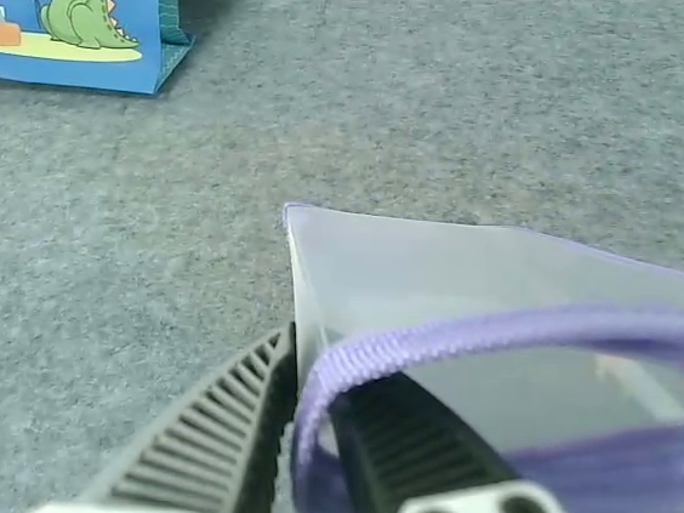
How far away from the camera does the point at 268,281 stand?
0.302 metres

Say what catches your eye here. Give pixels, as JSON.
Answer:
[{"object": "pouch", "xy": [477, 273]}]

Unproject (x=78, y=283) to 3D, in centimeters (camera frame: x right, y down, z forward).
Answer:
(-15.0, 1.5, 31.2)

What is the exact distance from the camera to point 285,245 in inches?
12.43

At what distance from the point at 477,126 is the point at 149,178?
0.218 metres

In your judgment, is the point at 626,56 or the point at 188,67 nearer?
the point at 626,56

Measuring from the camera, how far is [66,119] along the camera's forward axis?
1.319 ft

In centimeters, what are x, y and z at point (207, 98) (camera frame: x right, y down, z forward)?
(-9.9, -11.6, 40.3)

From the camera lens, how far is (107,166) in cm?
36.8

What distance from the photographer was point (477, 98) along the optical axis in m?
0.379

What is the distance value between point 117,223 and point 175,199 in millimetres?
37

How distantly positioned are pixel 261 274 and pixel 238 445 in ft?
0.730

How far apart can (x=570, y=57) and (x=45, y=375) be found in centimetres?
39.4

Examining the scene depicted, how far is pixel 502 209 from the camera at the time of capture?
1.047 ft

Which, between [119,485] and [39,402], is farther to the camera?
[39,402]

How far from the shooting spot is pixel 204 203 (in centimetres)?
34.0

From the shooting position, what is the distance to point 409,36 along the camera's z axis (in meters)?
0.429

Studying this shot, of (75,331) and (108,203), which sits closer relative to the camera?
(75,331)
